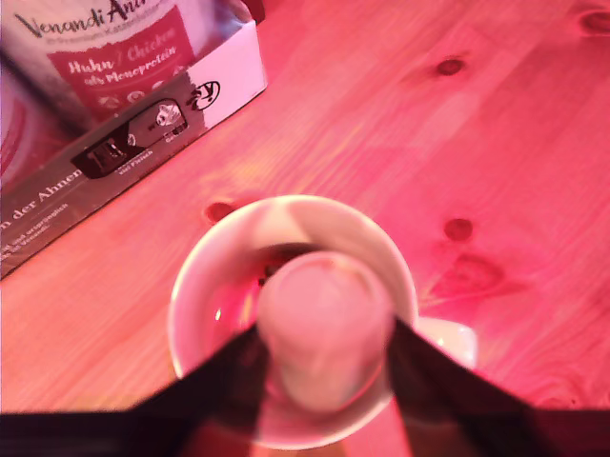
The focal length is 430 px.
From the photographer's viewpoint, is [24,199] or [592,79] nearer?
[24,199]

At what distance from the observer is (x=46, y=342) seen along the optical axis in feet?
0.703

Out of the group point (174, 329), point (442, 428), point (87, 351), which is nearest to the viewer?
point (442, 428)

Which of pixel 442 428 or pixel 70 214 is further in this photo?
pixel 70 214

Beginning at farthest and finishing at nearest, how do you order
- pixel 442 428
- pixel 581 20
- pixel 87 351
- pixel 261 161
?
1. pixel 581 20
2. pixel 261 161
3. pixel 87 351
4. pixel 442 428

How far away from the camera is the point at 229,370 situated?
0.093m

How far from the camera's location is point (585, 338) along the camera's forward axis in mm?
217

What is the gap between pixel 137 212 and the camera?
236 mm

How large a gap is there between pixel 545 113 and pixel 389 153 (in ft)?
0.323

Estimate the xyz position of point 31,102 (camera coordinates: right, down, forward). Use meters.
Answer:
(-0.124, -0.058, 0.194)

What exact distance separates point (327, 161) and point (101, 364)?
0.518 feet

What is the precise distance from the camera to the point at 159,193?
0.240m

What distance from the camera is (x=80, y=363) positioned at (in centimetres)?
21.1

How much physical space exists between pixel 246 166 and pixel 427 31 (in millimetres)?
147

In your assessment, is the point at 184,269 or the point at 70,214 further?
the point at 70,214

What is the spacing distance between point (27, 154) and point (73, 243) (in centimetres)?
5.8

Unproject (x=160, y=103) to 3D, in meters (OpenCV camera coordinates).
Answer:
(-0.070, -0.061, 0.204)

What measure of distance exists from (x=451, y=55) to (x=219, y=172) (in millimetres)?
162

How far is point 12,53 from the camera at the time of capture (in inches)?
6.73

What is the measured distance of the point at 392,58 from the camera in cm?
27.0

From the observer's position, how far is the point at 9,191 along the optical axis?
18.1 cm

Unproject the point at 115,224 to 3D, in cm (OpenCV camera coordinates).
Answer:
(-10.4, -0.4, 23.4)

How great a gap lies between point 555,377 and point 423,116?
0.156 meters
